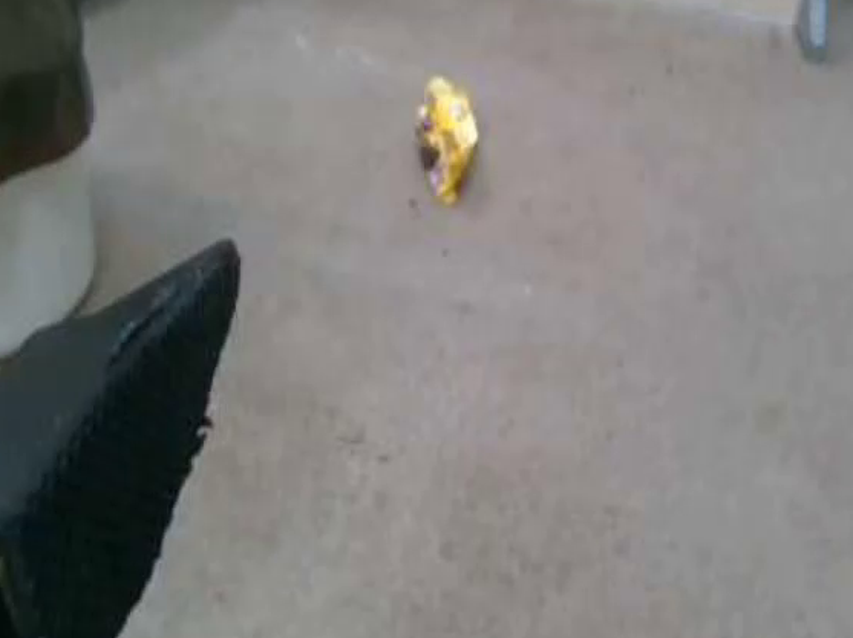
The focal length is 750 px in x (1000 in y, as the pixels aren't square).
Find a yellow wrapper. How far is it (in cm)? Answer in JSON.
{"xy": [444, 117], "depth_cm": 96.2}
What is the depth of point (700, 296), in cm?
75.3
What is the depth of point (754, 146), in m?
1.023
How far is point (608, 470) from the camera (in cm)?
56.9
